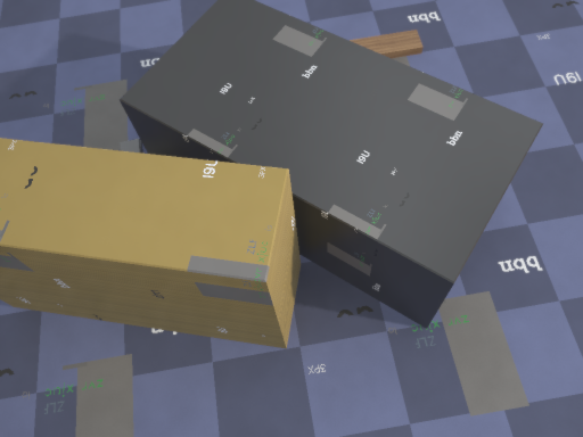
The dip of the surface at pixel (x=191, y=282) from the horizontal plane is 90°.
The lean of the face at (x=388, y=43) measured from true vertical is 90°.
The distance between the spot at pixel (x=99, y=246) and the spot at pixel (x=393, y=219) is 14.9 centimetres.
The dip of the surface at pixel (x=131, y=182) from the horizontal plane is 0°.
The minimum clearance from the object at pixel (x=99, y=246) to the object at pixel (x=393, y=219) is 0.6 centimetres.
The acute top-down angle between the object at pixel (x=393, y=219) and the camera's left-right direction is 34°.
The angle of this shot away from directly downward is 27°.
